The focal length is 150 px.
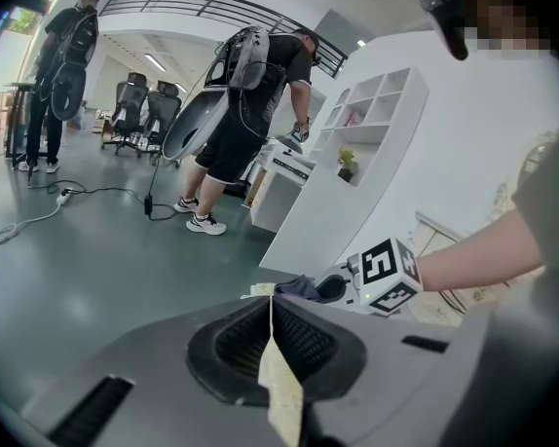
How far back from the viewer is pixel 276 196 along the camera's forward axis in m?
1.42

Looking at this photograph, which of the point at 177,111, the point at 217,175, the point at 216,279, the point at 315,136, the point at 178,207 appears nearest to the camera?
the point at 216,279

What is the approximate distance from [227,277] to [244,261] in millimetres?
206

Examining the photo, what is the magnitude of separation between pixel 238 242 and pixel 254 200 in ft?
2.47

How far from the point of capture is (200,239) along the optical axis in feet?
3.04

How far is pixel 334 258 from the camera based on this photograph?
45.18 inches

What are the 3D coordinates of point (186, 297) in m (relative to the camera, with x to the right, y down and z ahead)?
(-0.414, 0.338, 0.548)

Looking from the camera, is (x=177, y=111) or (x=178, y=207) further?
(x=177, y=111)

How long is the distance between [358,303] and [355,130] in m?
1.42

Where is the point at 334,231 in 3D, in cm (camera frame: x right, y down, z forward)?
(38.8, 5.5, 100.8)

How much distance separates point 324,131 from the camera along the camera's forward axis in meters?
1.49

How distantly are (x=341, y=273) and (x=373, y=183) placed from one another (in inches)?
35.82

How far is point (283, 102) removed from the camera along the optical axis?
3.53 meters

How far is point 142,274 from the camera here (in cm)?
49.8

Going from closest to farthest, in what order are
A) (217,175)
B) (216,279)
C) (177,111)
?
(216,279), (217,175), (177,111)

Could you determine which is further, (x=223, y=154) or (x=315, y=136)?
(x=315, y=136)

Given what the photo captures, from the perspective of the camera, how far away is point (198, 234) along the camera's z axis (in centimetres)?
96.4

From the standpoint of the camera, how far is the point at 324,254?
109.9cm

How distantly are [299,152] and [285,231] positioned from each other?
159.3 centimetres

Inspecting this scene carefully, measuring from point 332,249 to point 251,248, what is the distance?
0.63 meters

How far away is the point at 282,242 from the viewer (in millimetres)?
949

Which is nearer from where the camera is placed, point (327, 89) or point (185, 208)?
point (185, 208)

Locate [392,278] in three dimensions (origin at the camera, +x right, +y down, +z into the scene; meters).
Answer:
(0.130, 0.062, 0.141)
